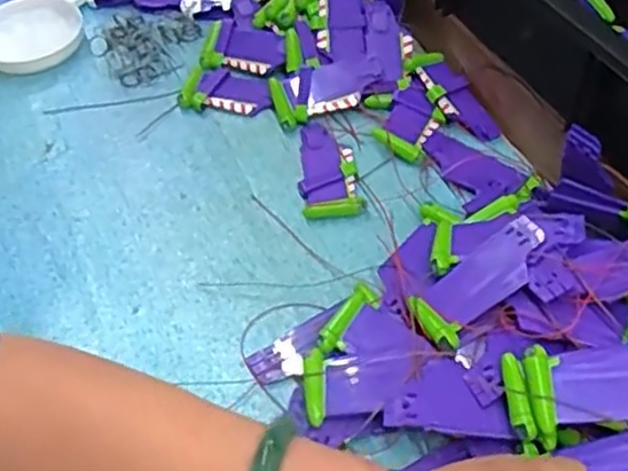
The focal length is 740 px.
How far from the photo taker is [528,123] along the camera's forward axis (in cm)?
52.5

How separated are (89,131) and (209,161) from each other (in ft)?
0.348

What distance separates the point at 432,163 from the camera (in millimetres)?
548

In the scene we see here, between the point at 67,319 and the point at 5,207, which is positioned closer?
the point at 67,319

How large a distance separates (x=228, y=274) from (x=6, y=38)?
326 millimetres

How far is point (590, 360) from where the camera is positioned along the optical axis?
0.388 metres

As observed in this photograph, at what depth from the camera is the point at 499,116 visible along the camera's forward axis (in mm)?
555

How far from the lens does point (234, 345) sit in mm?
470

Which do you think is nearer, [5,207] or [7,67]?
[5,207]

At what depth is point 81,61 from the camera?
632 mm

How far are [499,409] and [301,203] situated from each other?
20.5 centimetres

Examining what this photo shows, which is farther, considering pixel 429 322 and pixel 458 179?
pixel 458 179

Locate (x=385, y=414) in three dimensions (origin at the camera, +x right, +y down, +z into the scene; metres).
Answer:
(0.038, 0.093, 0.402)

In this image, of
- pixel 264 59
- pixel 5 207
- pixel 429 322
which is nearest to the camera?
pixel 429 322

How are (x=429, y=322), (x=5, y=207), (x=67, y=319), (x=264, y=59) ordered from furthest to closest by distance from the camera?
(x=264, y=59), (x=5, y=207), (x=67, y=319), (x=429, y=322)

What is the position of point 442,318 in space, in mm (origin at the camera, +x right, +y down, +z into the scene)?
(74, 46, 428)

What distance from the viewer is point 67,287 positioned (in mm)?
504

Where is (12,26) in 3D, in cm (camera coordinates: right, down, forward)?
(-27.0, -18.7, 65.6)

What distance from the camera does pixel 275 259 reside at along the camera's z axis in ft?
1.665

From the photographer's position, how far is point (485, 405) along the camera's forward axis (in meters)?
0.399

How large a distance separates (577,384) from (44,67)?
0.499 m

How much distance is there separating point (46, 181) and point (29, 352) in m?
0.231

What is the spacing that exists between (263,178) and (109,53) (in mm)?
194
